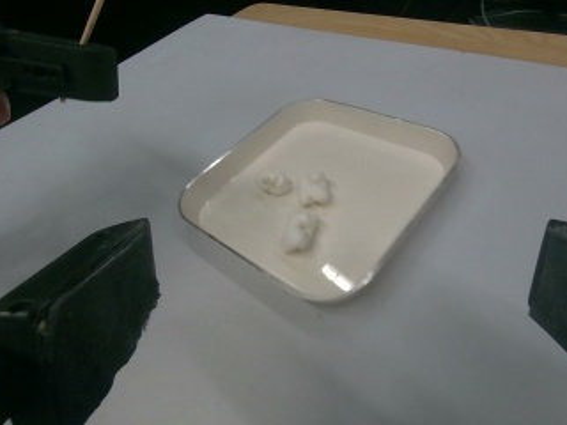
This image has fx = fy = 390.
In this picture, how far from the camera is the point at (x=140, y=209)?
Answer: 302 mm
What's the straight distance from the tray located at (x=367, y=193) over to the point at (x=479, y=347)?
Answer: 116 mm
Is the point at (x=479, y=347) more in the foreground than the tray located at (x=367, y=193)? Answer yes or no.
Answer: Yes
Say the depth of the point at (x=458, y=195).
Answer: 238 mm
i need the depth for the point at (x=132, y=234)
Answer: 78 mm
Work out how far the point at (x=234, y=64) is from the camera's viewpoint.
Answer: 443 mm
How much is the distance from the point at (x=365, y=245) to the point at (x=234, y=64)?
Answer: 306 mm
